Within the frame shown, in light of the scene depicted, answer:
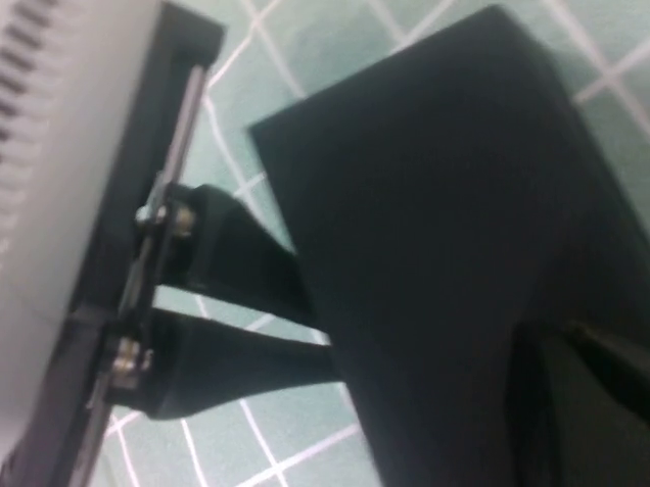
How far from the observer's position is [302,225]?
149 millimetres

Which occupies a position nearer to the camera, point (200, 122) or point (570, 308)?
point (570, 308)

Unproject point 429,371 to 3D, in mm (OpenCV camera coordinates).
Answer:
(23, 28, 134)

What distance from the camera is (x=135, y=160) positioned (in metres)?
0.13

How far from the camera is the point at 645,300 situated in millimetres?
126

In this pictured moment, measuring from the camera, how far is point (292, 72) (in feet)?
0.73

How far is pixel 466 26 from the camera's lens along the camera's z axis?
0.15 metres

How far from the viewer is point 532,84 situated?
0.14m

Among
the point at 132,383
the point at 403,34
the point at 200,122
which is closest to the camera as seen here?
the point at 132,383

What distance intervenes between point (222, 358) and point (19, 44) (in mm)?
76

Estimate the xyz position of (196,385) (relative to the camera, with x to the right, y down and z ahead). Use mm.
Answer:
(-27, 30, 132)

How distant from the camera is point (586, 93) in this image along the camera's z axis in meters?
0.17

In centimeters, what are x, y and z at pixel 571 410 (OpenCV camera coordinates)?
(3.2, 2.2, 8.1)

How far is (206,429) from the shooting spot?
0.24 m

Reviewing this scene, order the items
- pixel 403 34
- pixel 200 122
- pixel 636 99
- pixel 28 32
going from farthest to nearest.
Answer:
pixel 200 122, pixel 403 34, pixel 636 99, pixel 28 32

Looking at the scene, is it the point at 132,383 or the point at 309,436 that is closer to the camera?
the point at 132,383

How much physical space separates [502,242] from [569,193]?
0.67 inches

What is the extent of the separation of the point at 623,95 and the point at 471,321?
77mm

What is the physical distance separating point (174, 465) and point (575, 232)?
19.1cm

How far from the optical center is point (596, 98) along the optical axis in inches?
6.55

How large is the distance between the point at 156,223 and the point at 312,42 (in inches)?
4.18

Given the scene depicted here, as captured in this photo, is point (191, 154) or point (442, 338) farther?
point (191, 154)

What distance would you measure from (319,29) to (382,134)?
3.38 inches
